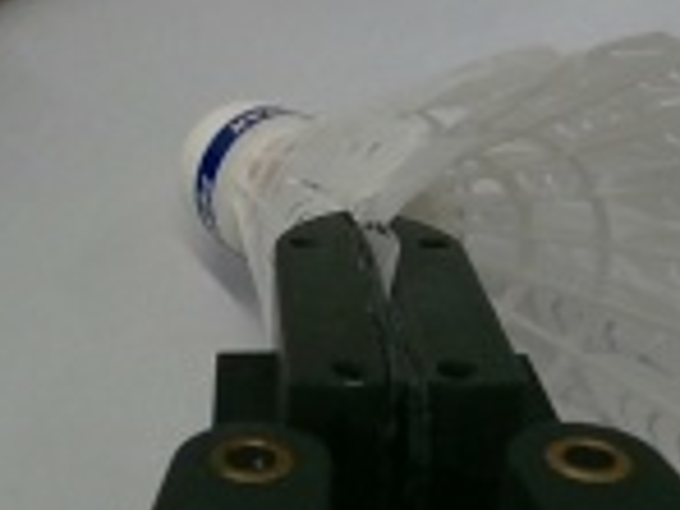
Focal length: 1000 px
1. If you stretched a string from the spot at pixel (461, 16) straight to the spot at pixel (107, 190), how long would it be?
About 3.1 in.
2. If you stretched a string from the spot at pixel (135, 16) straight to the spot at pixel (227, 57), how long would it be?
About 1.4 in.
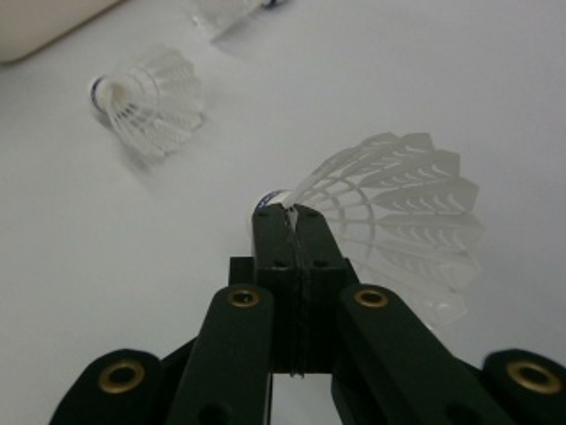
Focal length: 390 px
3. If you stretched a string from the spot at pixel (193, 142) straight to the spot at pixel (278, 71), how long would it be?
About 3.2 in.
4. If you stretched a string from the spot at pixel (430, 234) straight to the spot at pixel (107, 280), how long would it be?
About 6.0 in.
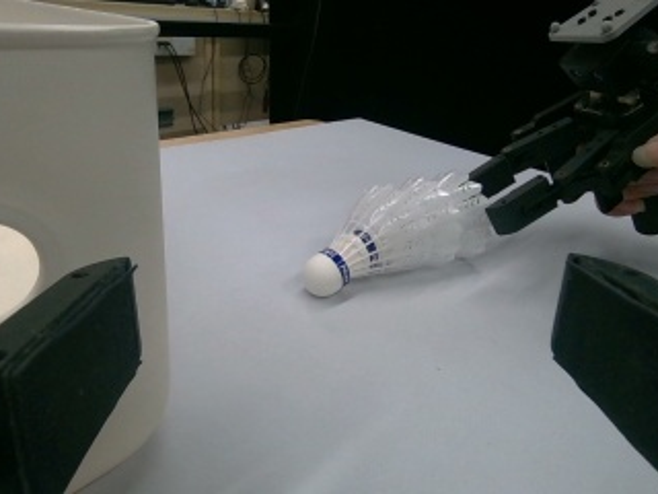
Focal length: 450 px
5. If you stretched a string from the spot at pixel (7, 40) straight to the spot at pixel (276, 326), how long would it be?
About 7.4 in.
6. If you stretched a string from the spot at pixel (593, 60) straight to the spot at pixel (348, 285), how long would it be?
About 8.1 in.
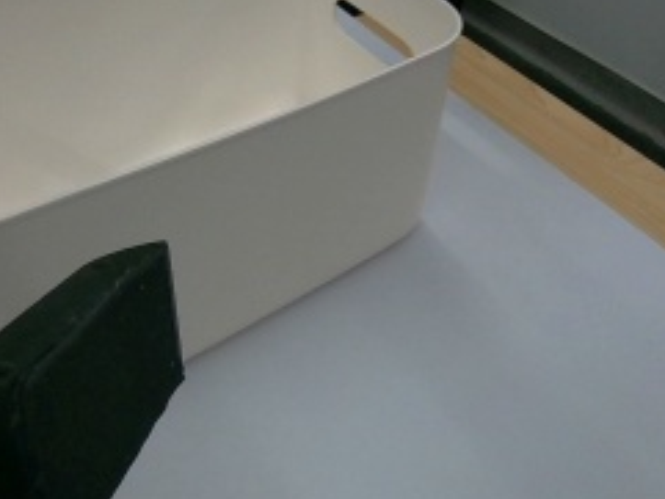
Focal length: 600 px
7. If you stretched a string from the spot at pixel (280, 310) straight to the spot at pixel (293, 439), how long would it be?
About 3.1 in.
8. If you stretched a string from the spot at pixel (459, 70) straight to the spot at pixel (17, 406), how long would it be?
About 21.2 in.
